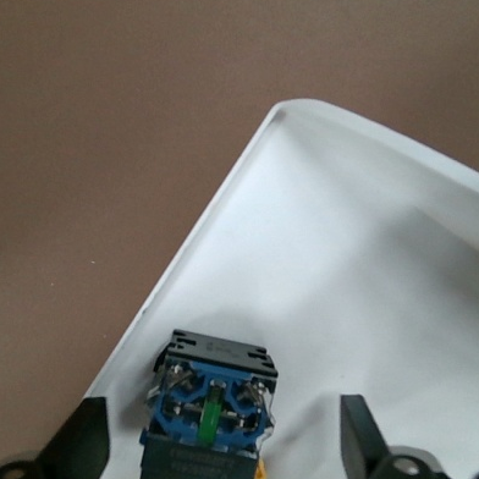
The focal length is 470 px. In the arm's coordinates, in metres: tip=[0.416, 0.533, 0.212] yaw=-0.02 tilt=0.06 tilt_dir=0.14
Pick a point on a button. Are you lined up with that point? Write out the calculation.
Button: pixel (208, 413)
Going straight down, the gripper lands at: (223, 409)
Offset right in the image ≈ -0.004 m
Offset up in the image ≈ 0.016 m
Image right, in the arm's axes = (cos(yaw), sin(yaw)) = (cos(-0.02), sin(-0.02)) = (1.000, -0.020)
Image up, in the arm's axes = (-sin(yaw), cos(yaw)) = (0.020, 1.000)
Move = offset right * image right + offset up * image up = -0.004 * (1.000, -0.020) + 0.016 * (0.020, 1.000) = (-0.004, 0.016) m
New position = tip + move = (0.416, 0.533) + (-0.004, 0.016) = (0.412, 0.549) m
Length of the move = sqrt((-0.004)^2 + 0.016^2) = 0.016 m
Lined up (within 0.02 m)? 0.016 < 0.02, so yes
